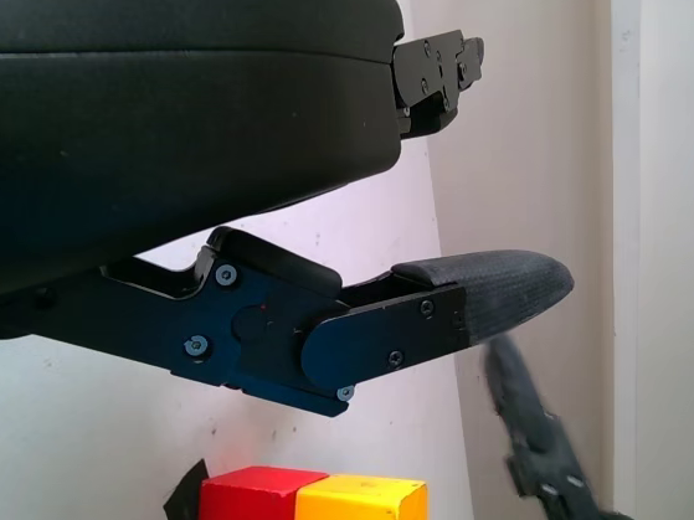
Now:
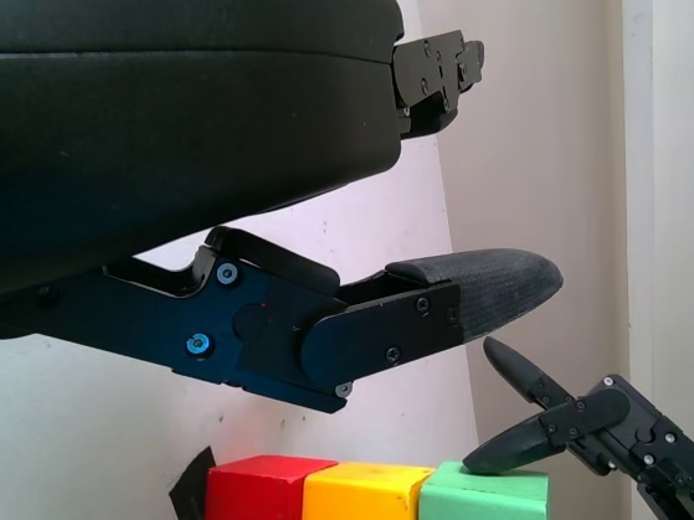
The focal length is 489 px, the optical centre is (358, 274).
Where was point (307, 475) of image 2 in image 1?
[299, 489]
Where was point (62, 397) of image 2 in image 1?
[59, 415]
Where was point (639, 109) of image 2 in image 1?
[627, 124]
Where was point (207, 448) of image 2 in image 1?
[201, 461]
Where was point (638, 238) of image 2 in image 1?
[624, 250]
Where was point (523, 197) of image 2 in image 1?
[512, 207]
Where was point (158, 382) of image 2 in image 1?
[153, 397]
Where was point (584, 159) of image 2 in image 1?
[572, 170]
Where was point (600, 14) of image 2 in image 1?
[589, 29]
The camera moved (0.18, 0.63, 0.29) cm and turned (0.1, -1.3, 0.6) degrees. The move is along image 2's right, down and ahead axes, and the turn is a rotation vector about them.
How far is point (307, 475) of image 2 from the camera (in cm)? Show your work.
Same point in image 1: (299, 489)
Lens distortion: small
Without the rotation = (299, 489) rotated by (-0.1, 1.3, -0.6) degrees = (312, 490)
Disparity in y = 490 - 475 = 15 px
Pixels from centre = 490 - 274 = 216 px
Depth = (focal length * move down - pixels from centre * move ahead) / disparity = (489 * 0.63 - 216 * 0.29) / 15 = (308.07 - 62.64) / 15 = 245.43 / 15 = 16.4 cm
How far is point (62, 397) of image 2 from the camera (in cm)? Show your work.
Same point in image 1: (59, 415)
Lens distortion: small
Without the rotation = (59, 415) rotated by (-0.1, 1.3, -0.6) degrees = (75, 417)
Disparity in y = 417 - 397 = 20 px
Pixels from centre = 417 - 274 = 143 px
Depth = (focal length * move down - pixels from centre * move ahead) / disparity = (489 * 0.63 - 143 * 0.29) / 20 = (308.07 - 41.47) / 20 = 266.6 / 20 = 13.3 cm
